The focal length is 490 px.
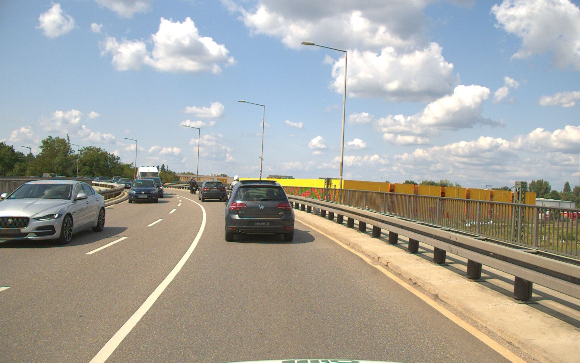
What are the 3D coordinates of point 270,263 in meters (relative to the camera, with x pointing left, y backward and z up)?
(0.44, -8.91, -1.48)

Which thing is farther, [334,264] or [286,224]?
[286,224]

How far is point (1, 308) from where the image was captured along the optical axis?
567cm

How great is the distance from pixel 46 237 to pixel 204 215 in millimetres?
9812

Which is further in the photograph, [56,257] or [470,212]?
[470,212]

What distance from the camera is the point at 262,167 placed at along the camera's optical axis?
47808 millimetres

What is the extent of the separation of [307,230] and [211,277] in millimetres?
7293

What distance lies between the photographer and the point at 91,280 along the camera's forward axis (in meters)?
7.36

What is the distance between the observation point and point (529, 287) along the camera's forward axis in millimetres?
6716

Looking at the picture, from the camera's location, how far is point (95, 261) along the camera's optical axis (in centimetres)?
884

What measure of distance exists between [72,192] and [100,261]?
17.2 feet

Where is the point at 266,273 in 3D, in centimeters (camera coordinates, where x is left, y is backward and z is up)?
(47, -801, -148)

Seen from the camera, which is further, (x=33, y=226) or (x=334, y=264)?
(x=33, y=226)

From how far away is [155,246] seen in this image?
11088 millimetres

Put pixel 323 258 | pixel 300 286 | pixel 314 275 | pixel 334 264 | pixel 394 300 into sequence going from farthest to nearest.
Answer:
1. pixel 323 258
2. pixel 334 264
3. pixel 314 275
4. pixel 300 286
5. pixel 394 300

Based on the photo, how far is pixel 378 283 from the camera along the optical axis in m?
7.33

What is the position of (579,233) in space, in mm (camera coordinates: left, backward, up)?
(-5280, -9054, -964)

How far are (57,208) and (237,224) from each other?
419 cm

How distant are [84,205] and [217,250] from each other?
13.9 ft

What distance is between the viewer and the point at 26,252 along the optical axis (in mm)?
9944

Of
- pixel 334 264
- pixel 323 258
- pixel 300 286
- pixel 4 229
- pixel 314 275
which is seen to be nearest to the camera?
pixel 300 286

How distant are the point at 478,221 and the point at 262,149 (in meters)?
36.1

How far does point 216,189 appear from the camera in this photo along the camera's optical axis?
107ft
